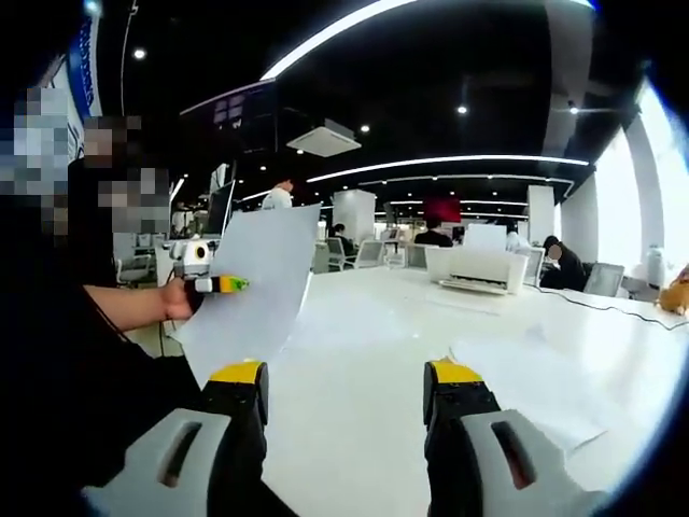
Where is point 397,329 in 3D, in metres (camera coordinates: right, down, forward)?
(0.099, 0.126, 0.405)

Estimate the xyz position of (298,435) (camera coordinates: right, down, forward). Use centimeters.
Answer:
(-3.9, 14.6, 14.7)

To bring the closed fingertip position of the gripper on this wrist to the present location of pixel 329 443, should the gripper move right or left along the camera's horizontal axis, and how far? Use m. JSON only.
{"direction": "left", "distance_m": 0.024}

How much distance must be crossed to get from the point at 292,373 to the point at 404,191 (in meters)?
5.915

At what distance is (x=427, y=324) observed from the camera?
420mm

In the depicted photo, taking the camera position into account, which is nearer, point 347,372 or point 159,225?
point 347,372

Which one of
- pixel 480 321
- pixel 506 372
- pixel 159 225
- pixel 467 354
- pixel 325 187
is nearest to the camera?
pixel 506 372

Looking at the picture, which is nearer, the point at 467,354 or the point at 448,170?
the point at 467,354

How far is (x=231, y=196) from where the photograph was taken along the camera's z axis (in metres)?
0.802

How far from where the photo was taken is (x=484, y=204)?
16.371 feet

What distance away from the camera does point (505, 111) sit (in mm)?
2028

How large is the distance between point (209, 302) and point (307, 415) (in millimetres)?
287

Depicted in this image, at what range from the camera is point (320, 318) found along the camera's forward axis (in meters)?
0.451

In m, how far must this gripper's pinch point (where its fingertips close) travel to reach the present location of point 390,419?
0.105

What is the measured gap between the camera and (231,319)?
0.328m

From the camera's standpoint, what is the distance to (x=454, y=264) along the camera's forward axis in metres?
0.812

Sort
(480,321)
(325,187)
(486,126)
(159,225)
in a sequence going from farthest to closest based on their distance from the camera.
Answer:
(325,187), (159,225), (486,126), (480,321)

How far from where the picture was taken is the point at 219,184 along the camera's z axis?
309.8 cm

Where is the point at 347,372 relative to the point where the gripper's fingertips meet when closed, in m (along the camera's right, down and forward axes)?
(-0.009, 0.081, 0.130)

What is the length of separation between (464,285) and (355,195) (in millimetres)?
4938

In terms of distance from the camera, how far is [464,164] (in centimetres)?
402.6

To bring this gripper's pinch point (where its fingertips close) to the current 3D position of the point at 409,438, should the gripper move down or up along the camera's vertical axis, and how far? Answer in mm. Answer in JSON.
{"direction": "down", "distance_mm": 95}

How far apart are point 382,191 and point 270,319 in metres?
5.808

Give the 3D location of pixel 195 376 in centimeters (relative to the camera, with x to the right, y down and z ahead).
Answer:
(-17.9, 13.7, 20.3)

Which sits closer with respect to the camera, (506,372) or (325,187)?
(506,372)

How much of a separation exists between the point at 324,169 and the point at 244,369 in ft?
17.737

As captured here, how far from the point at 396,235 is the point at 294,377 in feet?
11.774
